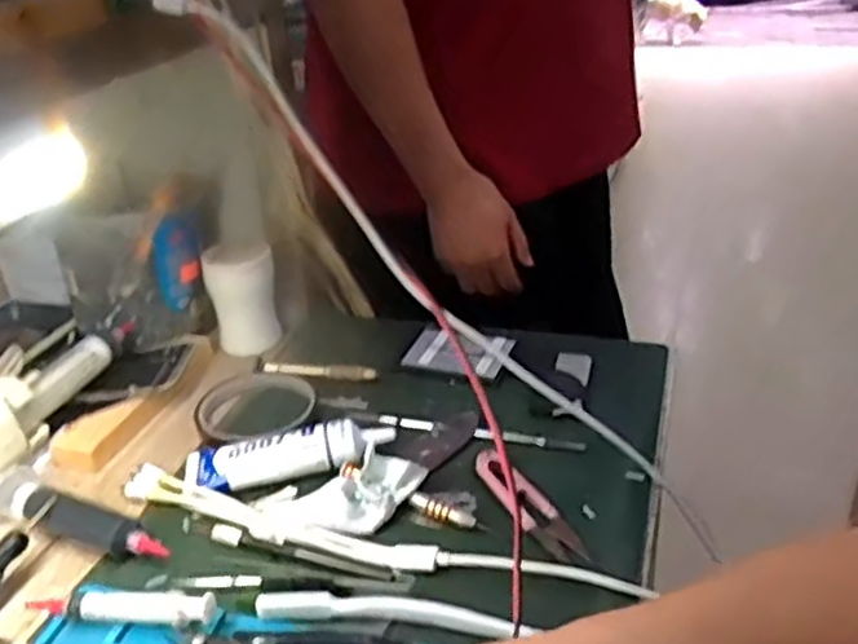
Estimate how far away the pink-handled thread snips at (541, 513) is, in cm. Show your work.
Endpoints: (482, 450), (583, 565)
Physical size ≈ 9.0 cm
Size in the image = √((583 − 482)² + (565 − 450)²) = 153 px
Focal length ≈ 840 px
Depth = focal length × physical size ÷ size in the image = 840 × 9.0 ÷ 153 = 49.4 cm
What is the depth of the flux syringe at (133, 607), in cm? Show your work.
Endpoints: (26, 608), (216, 608)
Physical size ≈ 9.9 cm
Size in the image = 216 − 26 = 190 px
Depth = focal length × physical size ÷ size in the image = 840 × 9.9 ÷ 190 = 43.8 cm
